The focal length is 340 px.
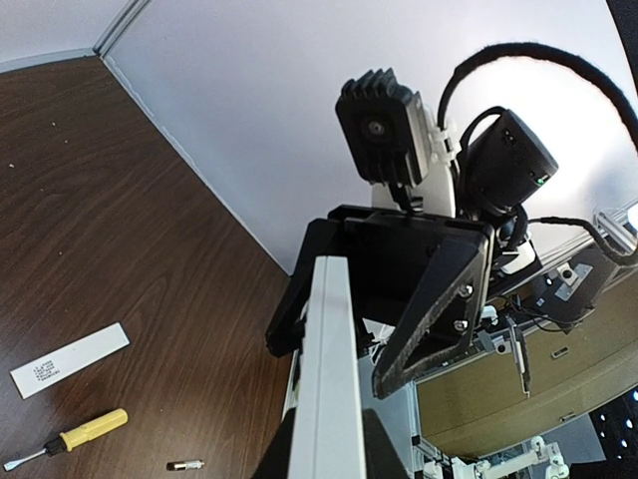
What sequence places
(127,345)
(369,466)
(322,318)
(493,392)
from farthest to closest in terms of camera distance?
(493,392)
(127,345)
(322,318)
(369,466)

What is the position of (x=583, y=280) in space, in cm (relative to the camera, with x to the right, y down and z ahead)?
(63.9, 7.8, 67.2)

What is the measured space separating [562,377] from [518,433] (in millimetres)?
669

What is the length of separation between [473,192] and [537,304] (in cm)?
68.5

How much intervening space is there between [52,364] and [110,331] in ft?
0.284

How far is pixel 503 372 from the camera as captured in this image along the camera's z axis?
2.520m

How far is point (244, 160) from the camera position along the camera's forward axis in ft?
2.180

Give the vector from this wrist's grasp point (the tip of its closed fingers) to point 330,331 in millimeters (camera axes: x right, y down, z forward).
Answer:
(0, -28, 8)

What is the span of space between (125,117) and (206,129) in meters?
0.176

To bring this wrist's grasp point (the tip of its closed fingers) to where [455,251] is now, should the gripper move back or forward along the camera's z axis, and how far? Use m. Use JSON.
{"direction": "forward", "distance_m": 0.055}

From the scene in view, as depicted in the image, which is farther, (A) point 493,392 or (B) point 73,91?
(A) point 493,392

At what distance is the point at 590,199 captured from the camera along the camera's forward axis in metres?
0.639

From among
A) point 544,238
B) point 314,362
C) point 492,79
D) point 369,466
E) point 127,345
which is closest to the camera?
point 369,466

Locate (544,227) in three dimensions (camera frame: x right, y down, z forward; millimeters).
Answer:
(529, -55, 705)

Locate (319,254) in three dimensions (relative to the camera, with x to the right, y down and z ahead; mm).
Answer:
(-4, 3, 172)

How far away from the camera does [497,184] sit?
0.670 feet

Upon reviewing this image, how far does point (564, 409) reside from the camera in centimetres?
215.8

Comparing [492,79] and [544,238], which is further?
[544,238]

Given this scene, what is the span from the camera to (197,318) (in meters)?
0.461

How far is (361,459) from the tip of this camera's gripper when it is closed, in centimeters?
3.7

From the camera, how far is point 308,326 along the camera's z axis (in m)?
0.104

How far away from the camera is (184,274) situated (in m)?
0.483

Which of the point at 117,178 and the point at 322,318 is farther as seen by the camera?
the point at 117,178

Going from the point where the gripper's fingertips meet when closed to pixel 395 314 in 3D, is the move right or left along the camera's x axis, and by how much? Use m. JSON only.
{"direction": "right", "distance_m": 0.039}

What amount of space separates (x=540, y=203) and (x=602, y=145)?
0.216m

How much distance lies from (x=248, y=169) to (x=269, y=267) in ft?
0.693

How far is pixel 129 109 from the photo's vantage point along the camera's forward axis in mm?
524
